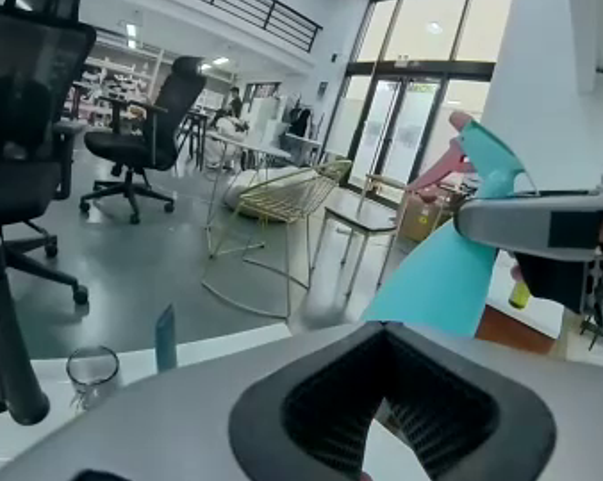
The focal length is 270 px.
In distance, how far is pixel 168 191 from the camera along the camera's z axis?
7.617ft

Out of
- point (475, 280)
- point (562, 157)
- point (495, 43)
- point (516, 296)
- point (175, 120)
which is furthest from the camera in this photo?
point (495, 43)

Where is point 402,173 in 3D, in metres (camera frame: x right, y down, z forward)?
(1.548, -1.034, 3.880)

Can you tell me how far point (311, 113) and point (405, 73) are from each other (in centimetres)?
195.8

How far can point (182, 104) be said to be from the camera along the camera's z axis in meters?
1.610

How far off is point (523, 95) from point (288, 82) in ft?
16.894

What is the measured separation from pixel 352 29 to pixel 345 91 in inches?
52.54

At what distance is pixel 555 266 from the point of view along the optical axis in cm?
13.8

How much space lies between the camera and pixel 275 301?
1.315 m

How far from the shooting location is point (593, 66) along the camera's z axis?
45.47 inches

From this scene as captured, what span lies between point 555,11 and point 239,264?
4286mm

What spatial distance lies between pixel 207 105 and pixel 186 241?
22.023 ft

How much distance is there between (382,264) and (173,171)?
2.458 metres

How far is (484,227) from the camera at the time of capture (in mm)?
130

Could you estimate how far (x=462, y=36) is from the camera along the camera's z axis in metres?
2.811

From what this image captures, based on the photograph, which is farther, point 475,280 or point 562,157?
point 562,157

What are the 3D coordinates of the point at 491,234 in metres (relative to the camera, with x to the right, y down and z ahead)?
(0.105, 0.000, 0.127)

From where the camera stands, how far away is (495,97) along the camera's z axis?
2391 millimetres

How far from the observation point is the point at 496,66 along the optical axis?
2302 millimetres

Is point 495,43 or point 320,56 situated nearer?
point 495,43

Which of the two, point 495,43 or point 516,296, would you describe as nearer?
point 516,296

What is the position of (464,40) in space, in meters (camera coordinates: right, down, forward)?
(2.301, -2.993, 2.802)

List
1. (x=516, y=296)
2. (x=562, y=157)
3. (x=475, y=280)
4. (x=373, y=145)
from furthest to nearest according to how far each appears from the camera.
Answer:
(x=373, y=145)
(x=562, y=157)
(x=516, y=296)
(x=475, y=280)
